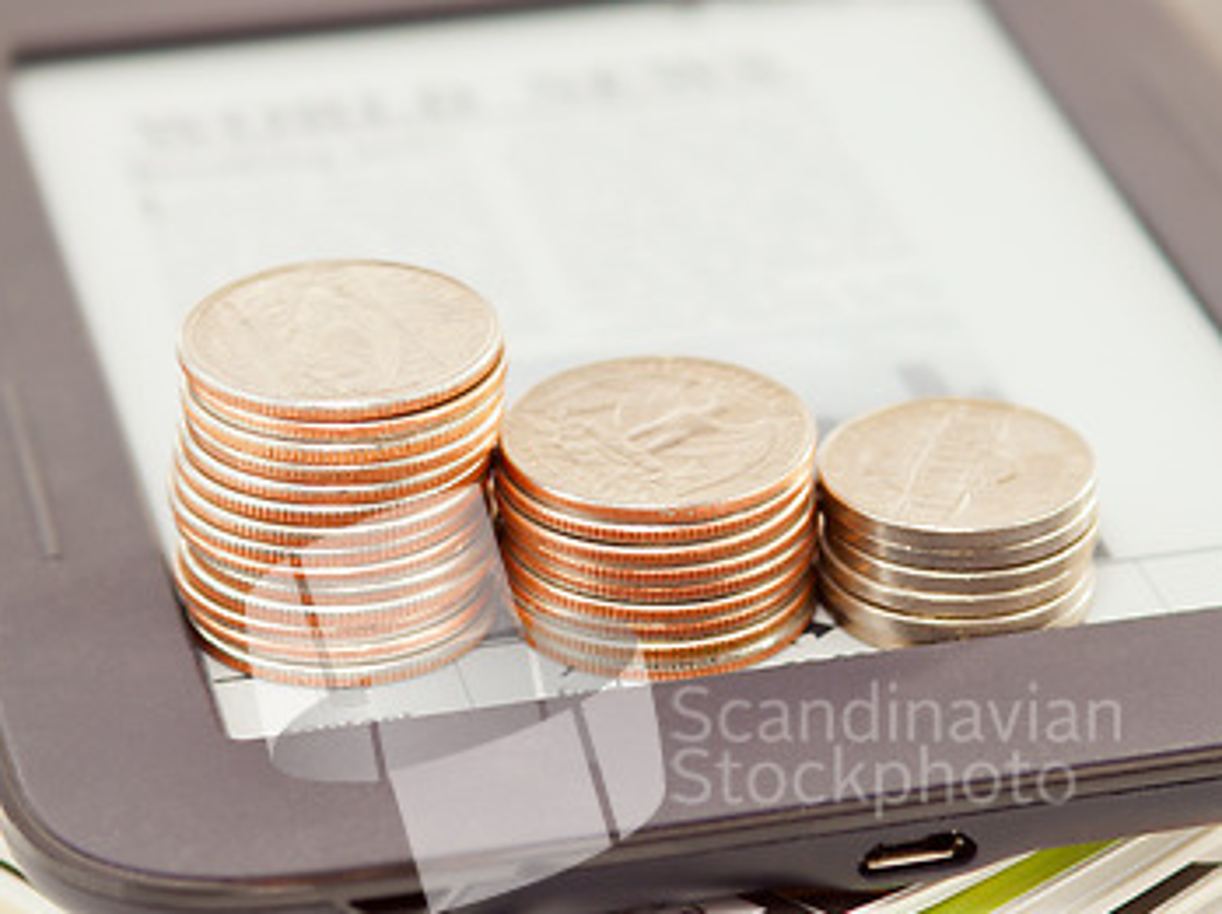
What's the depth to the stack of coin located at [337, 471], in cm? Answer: 26.7 cm
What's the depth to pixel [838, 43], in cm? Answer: 35.5 cm
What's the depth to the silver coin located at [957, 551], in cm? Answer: 27.0 cm
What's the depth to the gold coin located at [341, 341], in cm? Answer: 27.3 cm
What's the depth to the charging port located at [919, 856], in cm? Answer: 26.3 cm
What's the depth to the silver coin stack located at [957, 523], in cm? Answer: 27.1 cm
